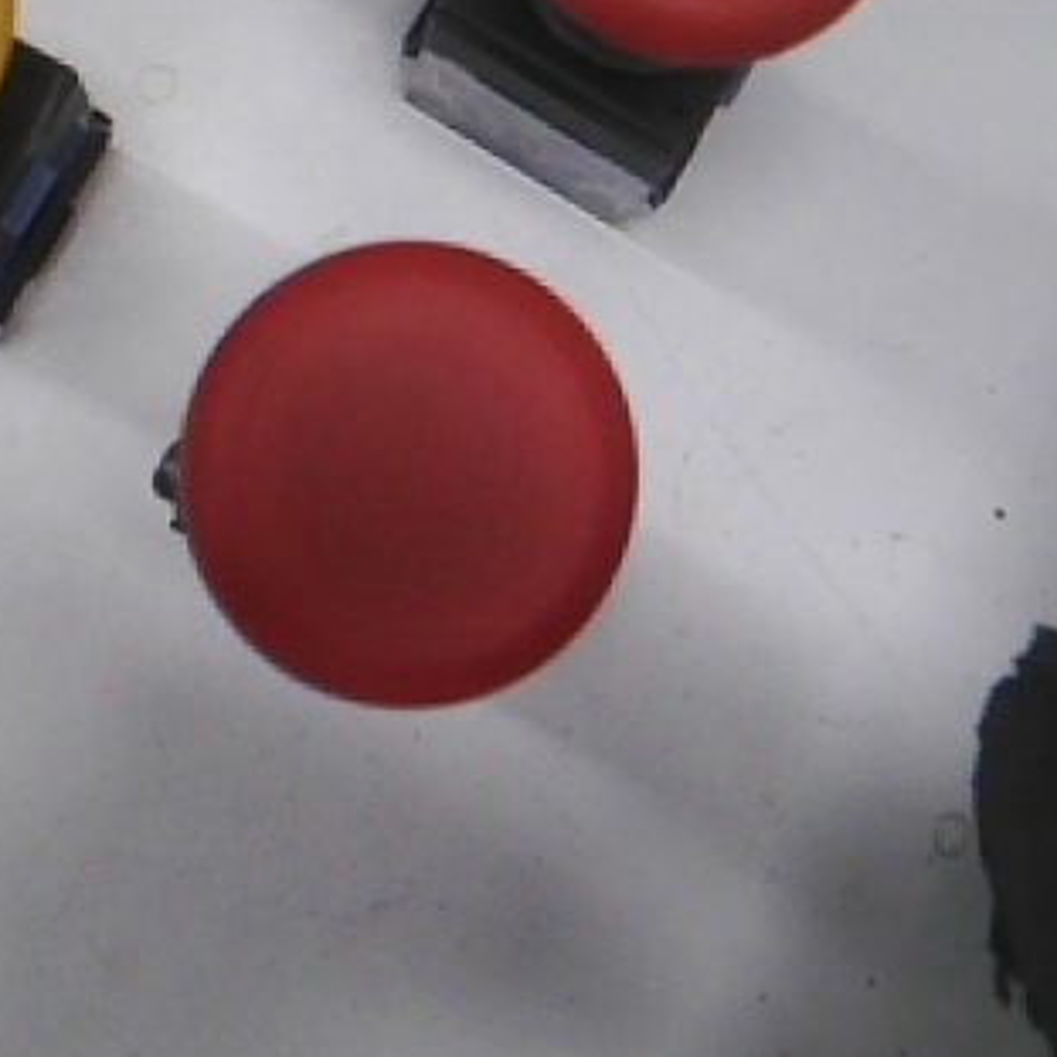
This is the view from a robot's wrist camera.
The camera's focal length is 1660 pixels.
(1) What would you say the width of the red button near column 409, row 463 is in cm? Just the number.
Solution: 3.7
